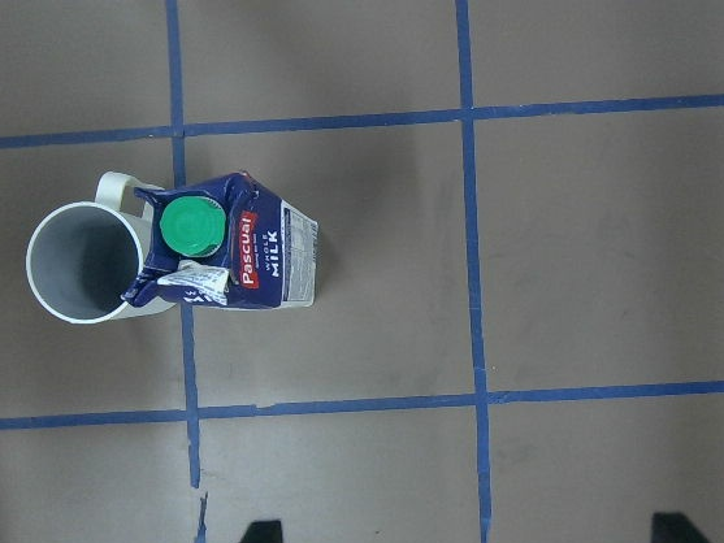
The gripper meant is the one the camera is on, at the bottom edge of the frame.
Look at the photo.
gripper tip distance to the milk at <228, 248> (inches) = 8.4
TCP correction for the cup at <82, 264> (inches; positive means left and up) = [10.7, 2.4]
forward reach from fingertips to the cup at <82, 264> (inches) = 12.4
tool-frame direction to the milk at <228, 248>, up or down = up
